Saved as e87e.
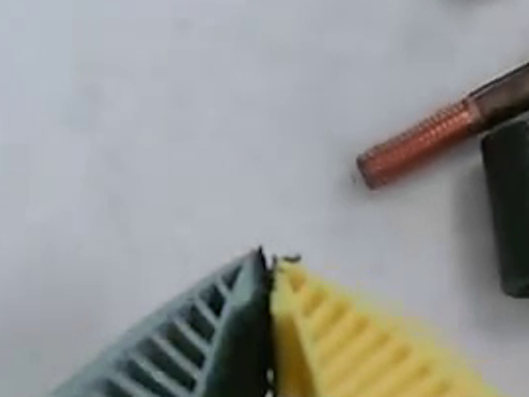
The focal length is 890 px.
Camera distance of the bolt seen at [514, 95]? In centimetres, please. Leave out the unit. 19.6
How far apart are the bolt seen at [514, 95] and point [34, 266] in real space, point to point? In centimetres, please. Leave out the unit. 11.8
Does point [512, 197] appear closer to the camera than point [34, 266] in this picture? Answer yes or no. Yes.
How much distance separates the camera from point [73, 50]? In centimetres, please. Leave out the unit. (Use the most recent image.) 23.4
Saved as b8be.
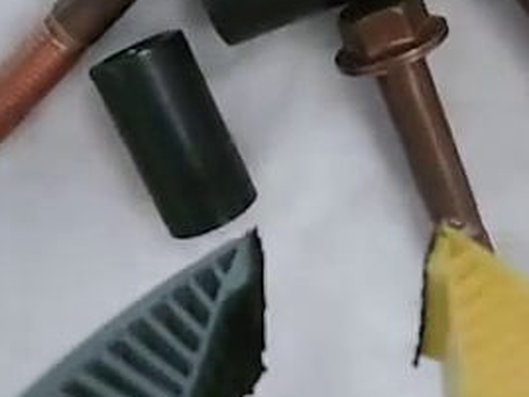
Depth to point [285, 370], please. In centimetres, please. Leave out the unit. 19.2
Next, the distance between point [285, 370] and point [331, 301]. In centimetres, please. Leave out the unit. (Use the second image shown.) 1.8
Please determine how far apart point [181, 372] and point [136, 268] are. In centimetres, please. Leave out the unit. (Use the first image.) 10.4
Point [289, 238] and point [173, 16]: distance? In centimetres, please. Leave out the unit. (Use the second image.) 5.0
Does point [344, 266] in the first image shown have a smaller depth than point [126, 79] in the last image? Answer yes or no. No.
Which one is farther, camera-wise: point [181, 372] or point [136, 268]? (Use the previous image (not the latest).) point [136, 268]
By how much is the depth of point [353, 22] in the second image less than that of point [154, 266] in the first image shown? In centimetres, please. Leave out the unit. 5.3
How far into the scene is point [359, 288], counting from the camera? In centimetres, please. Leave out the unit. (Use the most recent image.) 18.4
